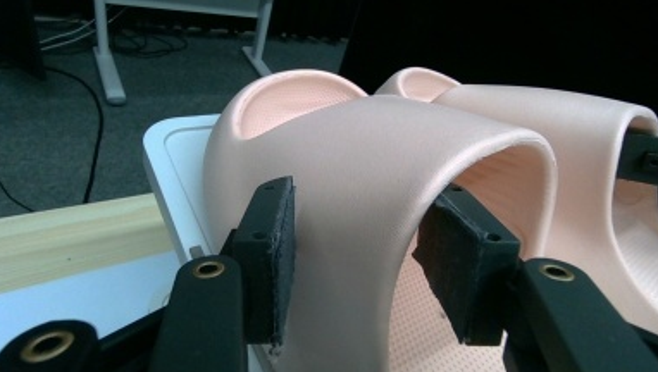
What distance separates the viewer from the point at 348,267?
0.280 feet

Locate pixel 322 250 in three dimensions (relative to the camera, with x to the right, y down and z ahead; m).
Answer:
(-0.002, 0.016, 0.091)

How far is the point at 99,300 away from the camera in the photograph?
11.11 inches

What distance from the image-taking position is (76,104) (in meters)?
1.396

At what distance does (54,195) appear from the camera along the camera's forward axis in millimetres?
1101

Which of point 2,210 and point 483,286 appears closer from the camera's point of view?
point 483,286

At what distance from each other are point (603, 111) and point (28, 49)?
5.128ft

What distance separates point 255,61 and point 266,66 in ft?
0.203

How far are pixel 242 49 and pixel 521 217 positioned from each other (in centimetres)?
219.8

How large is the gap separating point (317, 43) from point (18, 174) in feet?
6.214

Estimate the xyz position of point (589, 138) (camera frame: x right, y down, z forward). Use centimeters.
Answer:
(12.0, -2.2, 17.1)

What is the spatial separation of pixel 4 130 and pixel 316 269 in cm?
156.4

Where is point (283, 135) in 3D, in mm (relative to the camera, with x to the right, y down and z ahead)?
(-15, -17, 125)

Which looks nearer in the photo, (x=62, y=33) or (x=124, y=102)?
(x=124, y=102)

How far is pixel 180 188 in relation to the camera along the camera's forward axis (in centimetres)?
16.4

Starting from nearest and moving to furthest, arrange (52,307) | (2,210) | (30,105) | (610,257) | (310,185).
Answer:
(310,185)
(610,257)
(52,307)
(2,210)
(30,105)

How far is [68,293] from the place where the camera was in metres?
0.279

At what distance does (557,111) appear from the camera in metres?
0.184

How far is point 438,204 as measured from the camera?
8.7 centimetres

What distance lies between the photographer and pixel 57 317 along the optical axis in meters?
0.266

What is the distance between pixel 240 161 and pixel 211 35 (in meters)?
2.259

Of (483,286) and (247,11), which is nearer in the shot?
(483,286)

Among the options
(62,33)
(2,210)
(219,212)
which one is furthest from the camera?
(62,33)
